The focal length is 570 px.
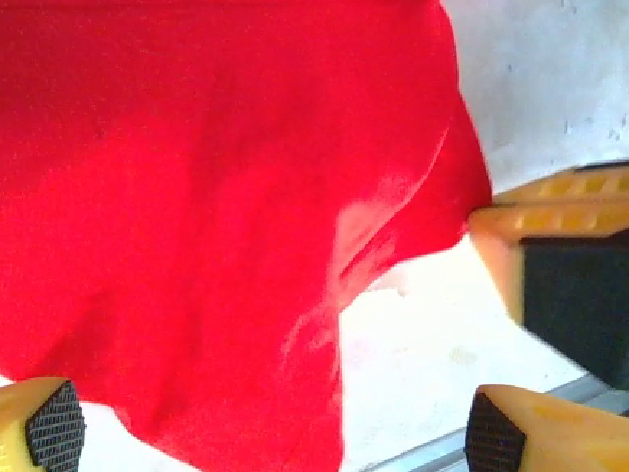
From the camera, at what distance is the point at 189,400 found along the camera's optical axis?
174 mm

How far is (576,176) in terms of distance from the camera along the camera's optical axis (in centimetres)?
19.8

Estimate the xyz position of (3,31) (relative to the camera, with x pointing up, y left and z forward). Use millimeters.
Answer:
(48, 73, 124)

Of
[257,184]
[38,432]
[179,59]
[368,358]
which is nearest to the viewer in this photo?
[38,432]

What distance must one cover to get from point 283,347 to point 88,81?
10.3 cm

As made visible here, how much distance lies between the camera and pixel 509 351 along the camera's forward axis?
288 mm

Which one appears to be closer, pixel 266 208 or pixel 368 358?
pixel 266 208

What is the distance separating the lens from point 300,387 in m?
0.195

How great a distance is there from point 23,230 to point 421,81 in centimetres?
13.0

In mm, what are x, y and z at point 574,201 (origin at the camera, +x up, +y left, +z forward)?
(11, -83, 187)

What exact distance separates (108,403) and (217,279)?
4.8 centimetres

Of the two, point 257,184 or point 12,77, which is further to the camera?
point 257,184

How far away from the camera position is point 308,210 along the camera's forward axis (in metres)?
0.177

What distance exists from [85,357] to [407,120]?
122 mm

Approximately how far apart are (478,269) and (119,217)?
0.533 feet

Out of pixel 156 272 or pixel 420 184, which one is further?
pixel 420 184

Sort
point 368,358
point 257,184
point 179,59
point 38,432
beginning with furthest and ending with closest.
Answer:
point 368,358 → point 257,184 → point 179,59 → point 38,432

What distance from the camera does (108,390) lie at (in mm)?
164

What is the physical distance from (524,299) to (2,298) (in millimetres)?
153

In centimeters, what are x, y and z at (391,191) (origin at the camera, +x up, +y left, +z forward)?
(1.5, -2.5, 18.5)

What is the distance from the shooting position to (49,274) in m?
0.146

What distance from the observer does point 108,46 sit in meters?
0.138

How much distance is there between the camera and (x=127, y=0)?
13.8cm
